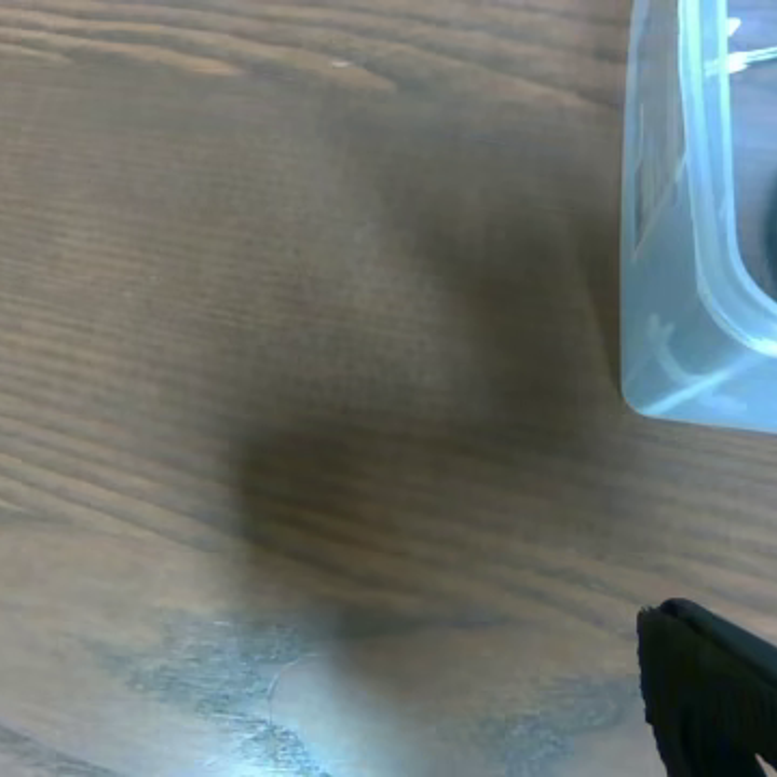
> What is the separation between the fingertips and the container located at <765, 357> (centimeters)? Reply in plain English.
The distance separating the container located at <765, 357> from the fingertips is 10.8 centimeters.
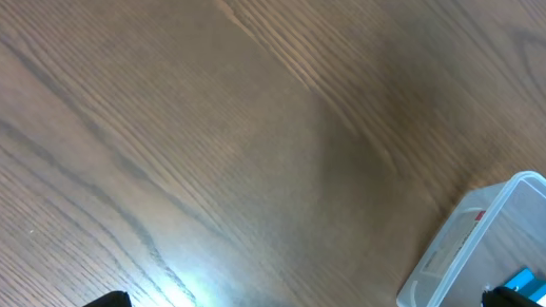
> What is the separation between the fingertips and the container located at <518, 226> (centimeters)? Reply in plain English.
The distance separating the container located at <518, 226> from the fingertips is 40.2 centimeters.
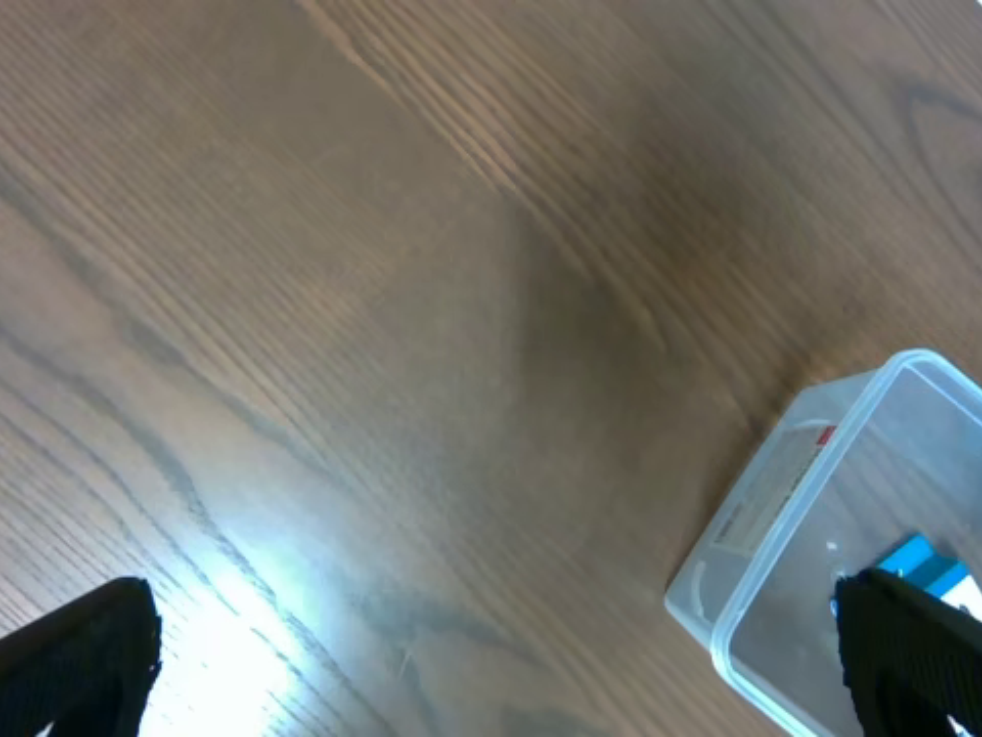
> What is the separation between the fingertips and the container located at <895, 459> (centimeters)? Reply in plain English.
The distance separating the container located at <895, 459> from the fingertips is 39.9 centimeters.
